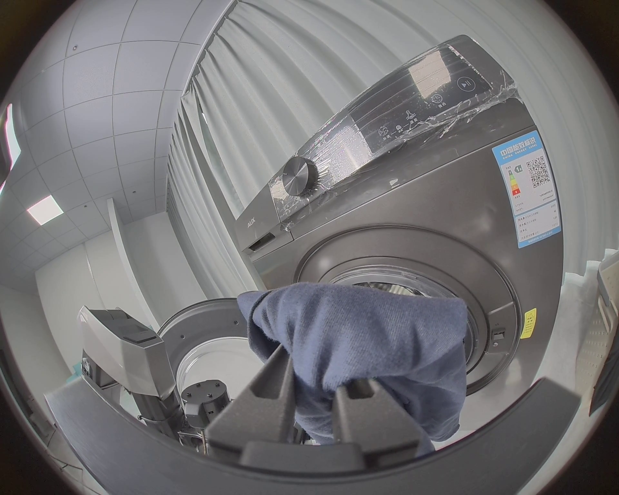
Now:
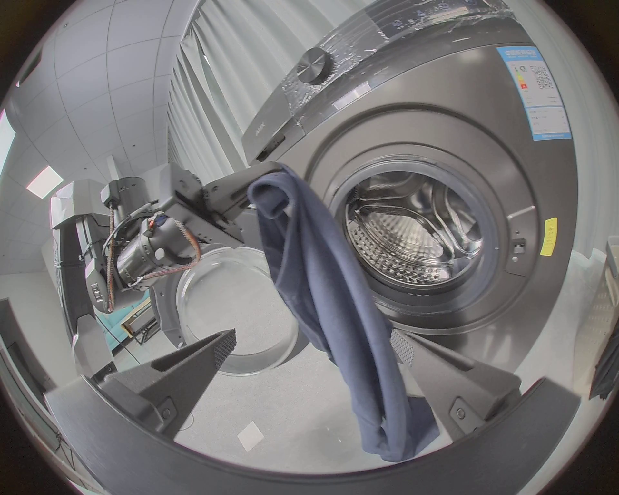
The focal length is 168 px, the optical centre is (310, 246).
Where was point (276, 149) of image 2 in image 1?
[268, 243]
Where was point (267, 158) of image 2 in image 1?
[260, 248]
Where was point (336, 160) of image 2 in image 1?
[323, 265]
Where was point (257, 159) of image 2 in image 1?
[250, 248]
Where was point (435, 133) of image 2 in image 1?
[416, 250]
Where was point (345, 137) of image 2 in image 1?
[330, 246]
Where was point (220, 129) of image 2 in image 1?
[217, 191]
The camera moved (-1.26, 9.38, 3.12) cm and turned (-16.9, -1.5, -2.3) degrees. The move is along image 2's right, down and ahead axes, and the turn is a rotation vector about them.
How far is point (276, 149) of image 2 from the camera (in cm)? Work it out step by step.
Same point in image 1: (268, 243)
Lens distortion: too large to triangulate
Depth ≈ 32.4 cm
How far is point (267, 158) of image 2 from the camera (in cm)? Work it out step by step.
Same point in image 1: (260, 248)
Lens distortion: too large to triangulate
Depth ≈ 35.9 cm
